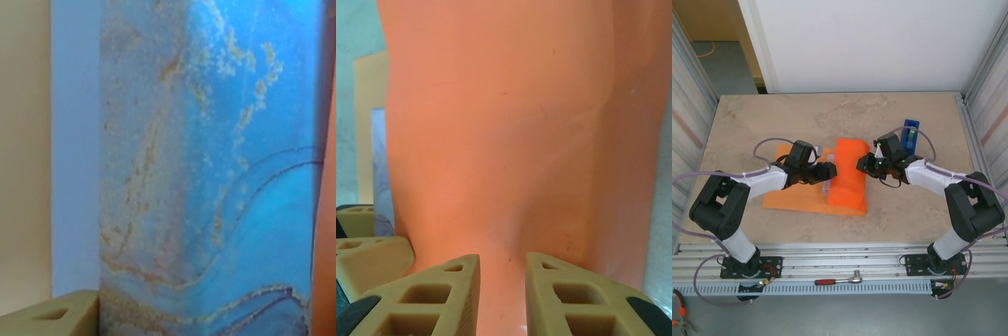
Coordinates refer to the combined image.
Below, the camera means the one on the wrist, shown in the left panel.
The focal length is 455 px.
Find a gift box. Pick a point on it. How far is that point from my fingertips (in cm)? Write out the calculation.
Where the fingertips would meet: at (229, 307), depth: about 9.4 cm
Gift box: at (207, 157), depth: about 6.3 cm
Ahead = object depth - fingertip depth = 6.3 - 9.4 = -3.1 cm
Right of the fingertips: about -0.3 cm
Down from the fingertips: about -3.2 cm
Total distance = sqrt(ahead^2 + right^2 + down^2) = sqrt((-3.1)^2 + (-0.3)^2 + (-3.2)^2) = 4.5 cm
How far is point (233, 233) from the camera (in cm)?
6.6
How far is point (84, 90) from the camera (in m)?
0.103
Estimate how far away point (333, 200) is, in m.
0.081
